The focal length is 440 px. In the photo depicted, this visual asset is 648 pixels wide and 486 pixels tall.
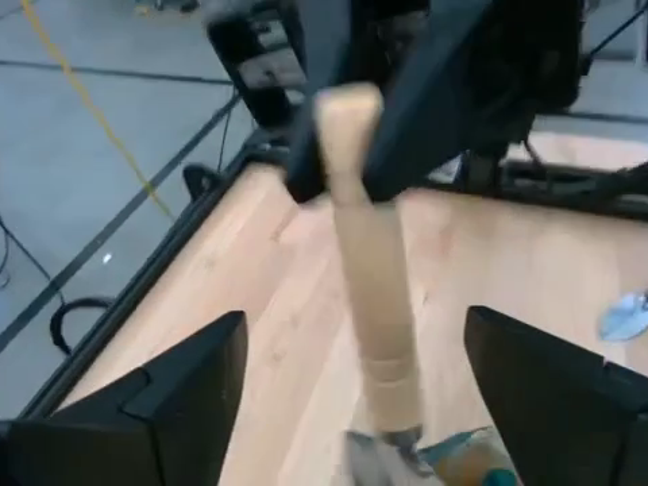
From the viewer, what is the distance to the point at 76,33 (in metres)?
3.980

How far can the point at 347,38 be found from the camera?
0.126 metres

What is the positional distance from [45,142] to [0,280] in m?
1.157

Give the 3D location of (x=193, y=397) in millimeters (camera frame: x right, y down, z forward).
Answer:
(-22, 26, 71)

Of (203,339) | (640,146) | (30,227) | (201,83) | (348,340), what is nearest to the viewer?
(203,339)

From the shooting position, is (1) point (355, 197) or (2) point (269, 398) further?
(2) point (269, 398)

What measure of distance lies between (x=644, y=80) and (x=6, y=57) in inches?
185.28

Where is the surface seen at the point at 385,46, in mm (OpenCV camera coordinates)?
(21, -68, 151)

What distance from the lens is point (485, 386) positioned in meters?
0.098

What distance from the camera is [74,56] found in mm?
3576

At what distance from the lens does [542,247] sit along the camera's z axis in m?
0.545

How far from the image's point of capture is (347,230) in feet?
0.348

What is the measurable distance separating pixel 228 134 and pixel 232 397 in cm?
254.3

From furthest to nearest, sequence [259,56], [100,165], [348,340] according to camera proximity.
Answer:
[100,165], [348,340], [259,56]

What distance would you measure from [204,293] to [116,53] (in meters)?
3.726

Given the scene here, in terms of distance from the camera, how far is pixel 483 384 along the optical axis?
0.323ft

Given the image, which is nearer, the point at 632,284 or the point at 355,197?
the point at 355,197

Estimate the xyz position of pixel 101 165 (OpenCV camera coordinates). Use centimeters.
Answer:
(-123.9, -43.3, 239.4)

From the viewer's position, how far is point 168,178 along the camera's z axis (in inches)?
88.40

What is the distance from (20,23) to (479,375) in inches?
221.31

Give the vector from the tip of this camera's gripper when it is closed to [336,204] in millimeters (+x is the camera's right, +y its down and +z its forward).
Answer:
(-4, -29, -4)

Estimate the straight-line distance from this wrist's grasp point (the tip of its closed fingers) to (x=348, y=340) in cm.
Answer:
38.2

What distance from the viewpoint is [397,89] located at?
10.3cm

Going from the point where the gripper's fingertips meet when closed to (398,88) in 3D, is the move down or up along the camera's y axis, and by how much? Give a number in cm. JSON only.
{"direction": "up", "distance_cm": 5.6}

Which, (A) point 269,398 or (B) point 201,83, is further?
(B) point 201,83

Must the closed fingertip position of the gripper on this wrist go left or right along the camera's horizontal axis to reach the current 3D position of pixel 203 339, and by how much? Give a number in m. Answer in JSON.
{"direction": "left", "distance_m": 0.031}

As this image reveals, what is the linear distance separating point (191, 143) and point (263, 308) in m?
2.134
